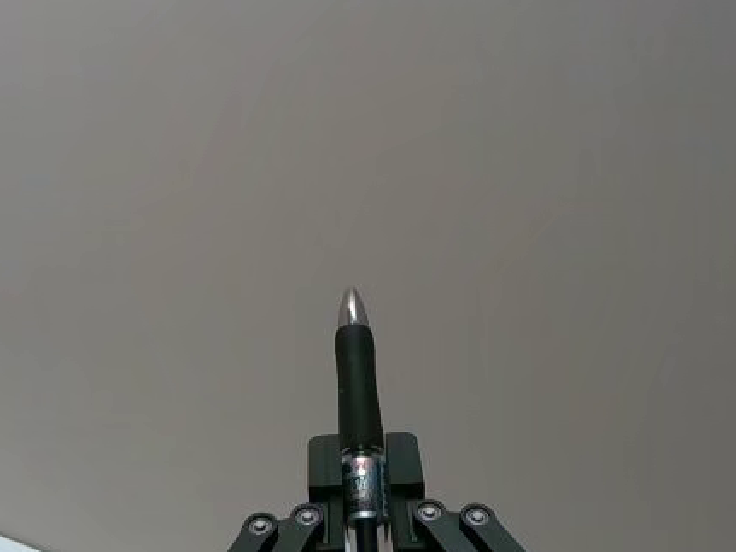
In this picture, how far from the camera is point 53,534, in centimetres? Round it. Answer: Looks like 49 centimetres.
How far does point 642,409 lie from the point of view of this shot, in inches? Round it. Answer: Somewhere near 13 inches.
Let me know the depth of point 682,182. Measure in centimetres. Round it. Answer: Around 29 centimetres.
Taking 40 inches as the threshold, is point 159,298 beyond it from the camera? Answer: No
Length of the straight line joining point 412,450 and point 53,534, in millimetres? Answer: I get 442 millimetres.
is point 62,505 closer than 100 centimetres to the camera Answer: Yes
